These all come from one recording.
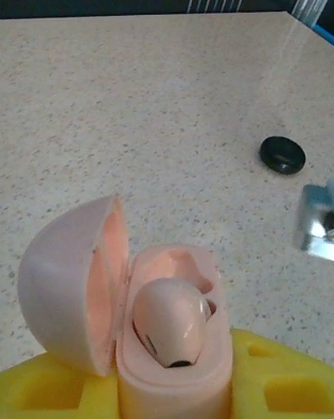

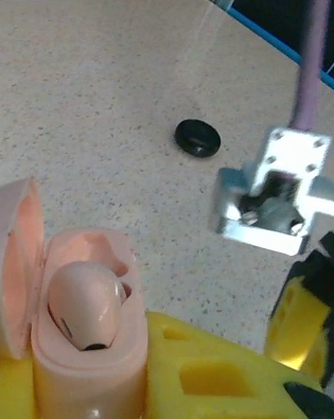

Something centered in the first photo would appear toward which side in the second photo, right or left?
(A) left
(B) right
A
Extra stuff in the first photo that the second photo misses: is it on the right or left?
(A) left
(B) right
A
